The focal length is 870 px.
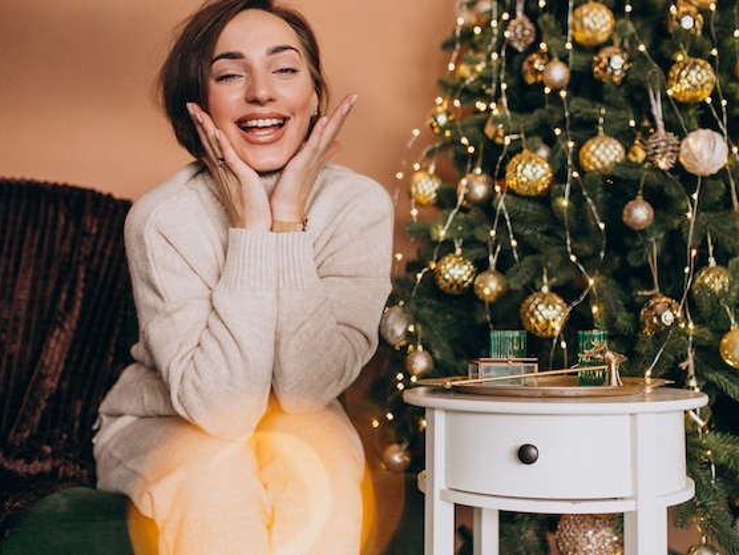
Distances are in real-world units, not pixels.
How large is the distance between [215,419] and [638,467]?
25.4 inches

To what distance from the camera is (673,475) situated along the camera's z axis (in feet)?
4.05

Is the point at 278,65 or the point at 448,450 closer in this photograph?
the point at 448,450

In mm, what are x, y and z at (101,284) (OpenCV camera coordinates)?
(-595, 15, 1951)

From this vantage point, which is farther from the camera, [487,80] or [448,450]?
[487,80]

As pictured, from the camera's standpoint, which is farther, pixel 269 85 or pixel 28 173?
pixel 28 173

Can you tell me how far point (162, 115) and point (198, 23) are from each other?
1.90ft

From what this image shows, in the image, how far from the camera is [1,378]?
6.05 feet

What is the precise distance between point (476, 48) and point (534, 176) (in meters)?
0.44

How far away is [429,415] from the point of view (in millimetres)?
1279

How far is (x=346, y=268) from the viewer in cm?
159

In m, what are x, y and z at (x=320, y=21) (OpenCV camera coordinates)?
(-0.12, -0.65, 2.23)

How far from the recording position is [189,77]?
1.71 metres

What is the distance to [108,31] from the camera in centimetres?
226

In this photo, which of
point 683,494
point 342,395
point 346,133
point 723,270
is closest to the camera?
point 683,494

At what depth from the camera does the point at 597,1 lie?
177 centimetres

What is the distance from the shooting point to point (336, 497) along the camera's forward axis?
1338 mm

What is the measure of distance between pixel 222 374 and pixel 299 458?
0.59 ft

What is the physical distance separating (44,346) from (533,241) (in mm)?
1048

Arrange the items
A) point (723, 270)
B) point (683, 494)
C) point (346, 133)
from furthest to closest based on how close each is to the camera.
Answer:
point (346, 133)
point (723, 270)
point (683, 494)

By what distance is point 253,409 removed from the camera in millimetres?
1412

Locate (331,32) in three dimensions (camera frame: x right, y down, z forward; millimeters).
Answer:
(-97, -625, 2236)

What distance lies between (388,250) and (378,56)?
0.78 metres
